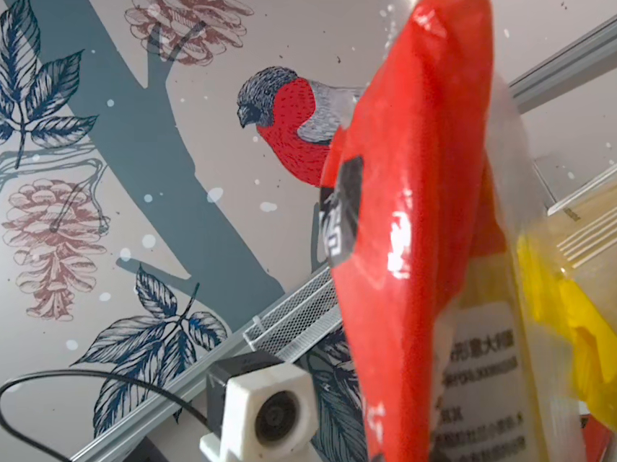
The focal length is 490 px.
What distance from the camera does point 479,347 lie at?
0.269 feet

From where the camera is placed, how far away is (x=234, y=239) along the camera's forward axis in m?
0.746

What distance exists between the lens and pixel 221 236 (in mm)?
743

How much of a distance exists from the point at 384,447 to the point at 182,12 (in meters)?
0.786

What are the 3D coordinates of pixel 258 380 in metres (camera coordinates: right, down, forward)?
(-0.018, 0.058, 0.216)

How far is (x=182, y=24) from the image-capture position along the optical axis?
29.88 inches

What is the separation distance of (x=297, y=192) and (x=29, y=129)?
1.148 feet

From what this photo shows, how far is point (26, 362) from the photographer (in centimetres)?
68.4

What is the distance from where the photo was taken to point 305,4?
79.8 centimetres

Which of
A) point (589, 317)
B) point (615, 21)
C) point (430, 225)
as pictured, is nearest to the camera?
point (430, 225)

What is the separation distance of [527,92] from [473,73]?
0.724 metres

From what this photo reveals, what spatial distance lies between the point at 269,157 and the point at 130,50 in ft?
0.769

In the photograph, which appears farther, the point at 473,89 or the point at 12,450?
the point at 12,450

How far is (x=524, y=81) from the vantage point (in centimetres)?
68.9

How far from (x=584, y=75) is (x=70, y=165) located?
721mm

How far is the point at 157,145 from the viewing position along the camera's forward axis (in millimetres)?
738

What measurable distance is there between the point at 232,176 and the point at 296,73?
0.611 feet

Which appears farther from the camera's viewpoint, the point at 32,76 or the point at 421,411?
the point at 32,76

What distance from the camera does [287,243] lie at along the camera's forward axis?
0.760 meters

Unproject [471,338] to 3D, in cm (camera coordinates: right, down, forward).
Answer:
(2.9, 1.8, 8.2)

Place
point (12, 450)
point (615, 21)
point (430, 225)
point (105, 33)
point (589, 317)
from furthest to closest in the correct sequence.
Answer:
1. point (105, 33)
2. point (12, 450)
3. point (615, 21)
4. point (589, 317)
5. point (430, 225)

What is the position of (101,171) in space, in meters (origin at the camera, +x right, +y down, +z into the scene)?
(-0.266, -0.077, 0.720)

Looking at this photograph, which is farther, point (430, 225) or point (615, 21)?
point (615, 21)
